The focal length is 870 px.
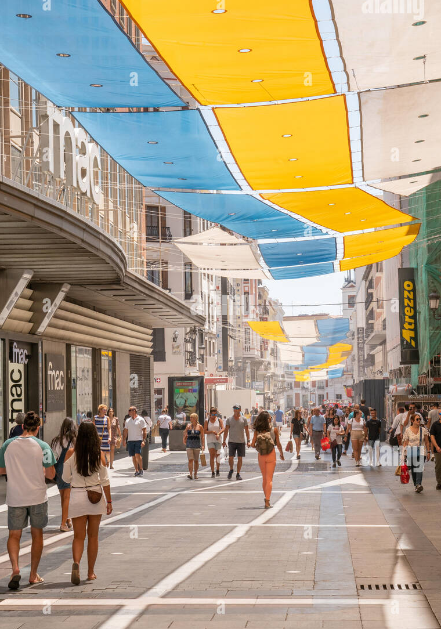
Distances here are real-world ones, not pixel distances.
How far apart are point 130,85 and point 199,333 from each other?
57.5m

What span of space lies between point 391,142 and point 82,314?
15.6 meters

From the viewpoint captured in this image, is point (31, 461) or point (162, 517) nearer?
point (31, 461)

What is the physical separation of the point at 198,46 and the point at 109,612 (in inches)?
251

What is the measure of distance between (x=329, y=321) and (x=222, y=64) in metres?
39.8

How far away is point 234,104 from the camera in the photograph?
12.3m

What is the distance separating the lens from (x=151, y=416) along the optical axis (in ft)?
149

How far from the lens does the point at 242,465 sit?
23465 millimetres

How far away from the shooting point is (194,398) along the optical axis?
116 ft

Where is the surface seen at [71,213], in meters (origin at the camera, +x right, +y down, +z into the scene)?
(-2.69, -1.82, 15.79)

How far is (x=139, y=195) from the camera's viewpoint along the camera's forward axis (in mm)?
35836

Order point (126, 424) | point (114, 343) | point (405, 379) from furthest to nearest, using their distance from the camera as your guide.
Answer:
point (405, 379) > point (114, 343) > point (126, 424)

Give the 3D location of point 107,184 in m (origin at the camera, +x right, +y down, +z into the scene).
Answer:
(-3.77, -4.33, 29.29)

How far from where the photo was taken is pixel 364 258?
22952 millimetres

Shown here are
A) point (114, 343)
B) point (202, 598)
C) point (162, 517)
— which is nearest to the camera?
point (202, 598)

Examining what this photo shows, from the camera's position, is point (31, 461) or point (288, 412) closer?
point (31, 461)

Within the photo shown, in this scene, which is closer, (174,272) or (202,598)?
(202,598)

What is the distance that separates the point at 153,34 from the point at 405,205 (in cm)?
4301

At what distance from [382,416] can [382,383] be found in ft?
5.03

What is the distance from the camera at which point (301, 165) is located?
1474 cm

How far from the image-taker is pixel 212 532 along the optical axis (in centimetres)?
1198

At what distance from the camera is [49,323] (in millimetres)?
24196

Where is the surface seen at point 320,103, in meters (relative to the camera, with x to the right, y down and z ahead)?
(1.38, -2.90, 12.09)
